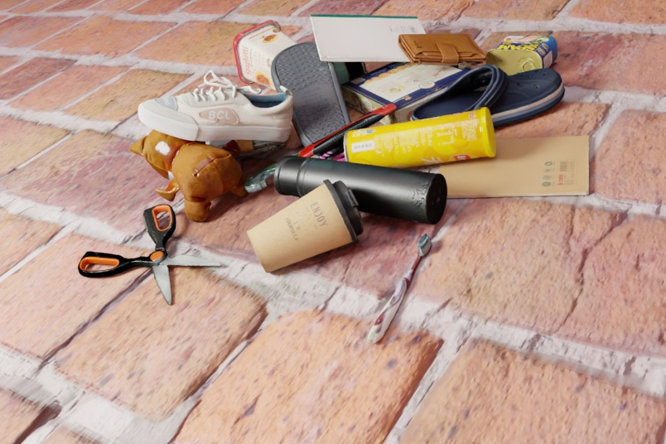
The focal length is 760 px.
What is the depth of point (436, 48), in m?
1.30
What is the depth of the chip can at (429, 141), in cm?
110.8
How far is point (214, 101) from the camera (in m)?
1.12
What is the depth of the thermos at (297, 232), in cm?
98.3
